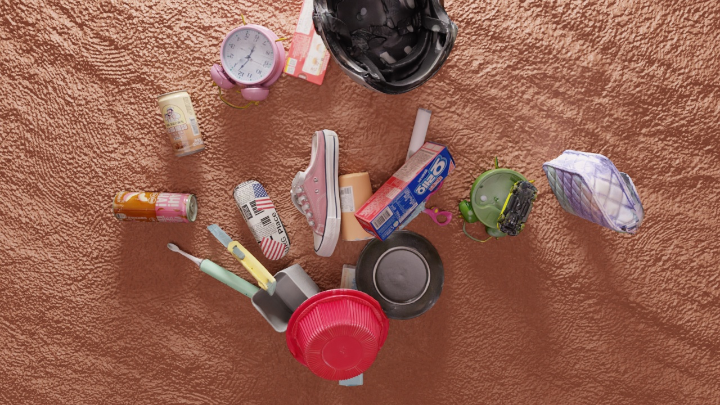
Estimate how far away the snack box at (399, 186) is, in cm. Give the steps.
Edge pixels: (365, 230), (447, 148)
True size ≈ 21.4 cm
Apparent size = √((447 - 365)² + (230 - 148)²) = 116 px
Focal length ≈ 520 px
Depth = focal length × true size / apparent size = 520 × 21.4 / 116 = 95.9 cm
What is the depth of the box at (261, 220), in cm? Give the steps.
Edge pixels: (243, 182), (282, 257)
True size ≈ 16.3 cm
Apparent size = √((282 - 243)² + (257 - 182)²) = 85 px
Depth = focal length × true size / apparent size = 520 × 16.3 / 85 = 99.7 cm
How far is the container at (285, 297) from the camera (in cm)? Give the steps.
Edge pixels: (263, 317), (309, 275)
True size ≈ 12.0 cm
Apparent size = √((309 - 263)² + (317 - 275)²) = 62 px
Depth = focal length × true size / apparent size = 520 × 12.0 / 62 = 100.6 cm
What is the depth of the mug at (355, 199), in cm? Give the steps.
Edge pixels: (355, 172), (358, 241)
True size ≈ 13.1 cm
Apparent size = √((358 - 355)² + (241 - 172)²) = 69 px
Depth = focal length × true size / apparent size = 520 × 13.1 / 69 = 98.7 cm
